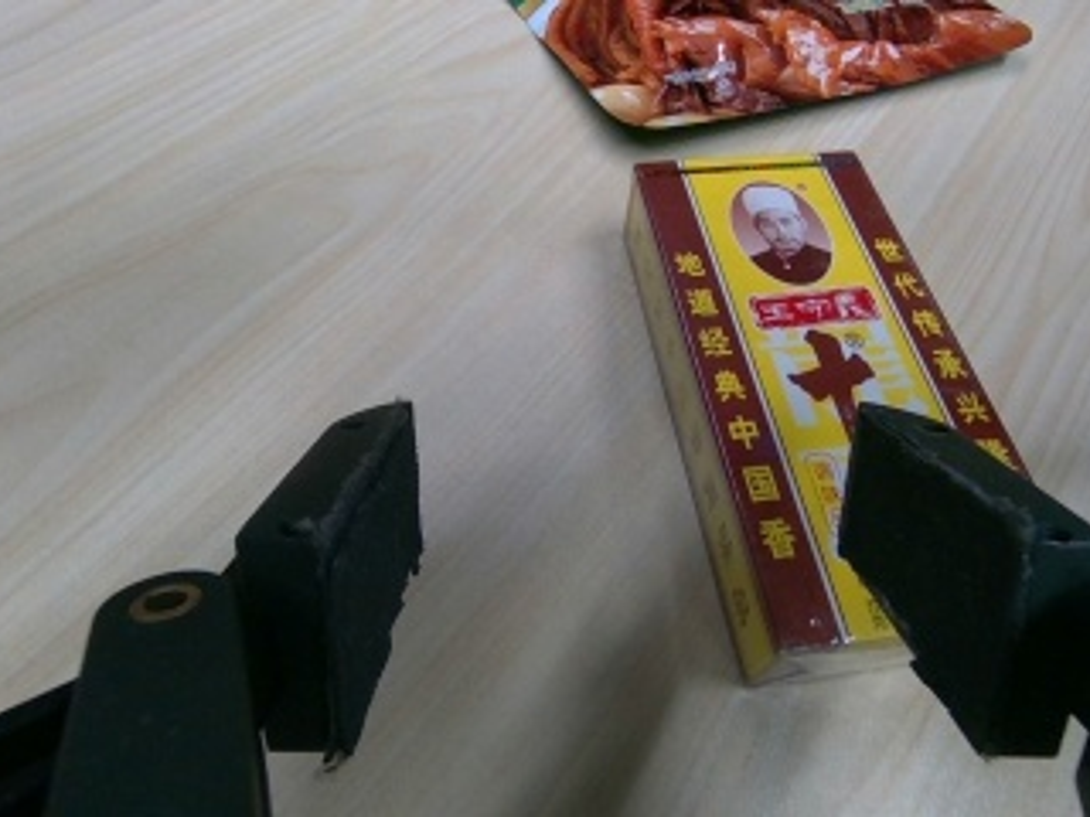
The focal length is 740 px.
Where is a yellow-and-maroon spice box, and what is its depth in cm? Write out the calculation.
Location: (791, 311)
Opposite edges: (681, 436), (964, 361)
Size in pixels = sqrt((964 - 681)^2 + (436 - 361)^2) = 293 px
Actual size: about 6.0 cm
Depth = focal length * actual size / size in pixels = 740 * 6.0 / 293 = 15.2 cm
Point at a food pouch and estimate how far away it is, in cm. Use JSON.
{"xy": [676, 59], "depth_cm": 22.8}
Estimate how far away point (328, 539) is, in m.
0.069
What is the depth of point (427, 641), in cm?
14.0
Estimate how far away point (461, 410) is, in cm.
16.8
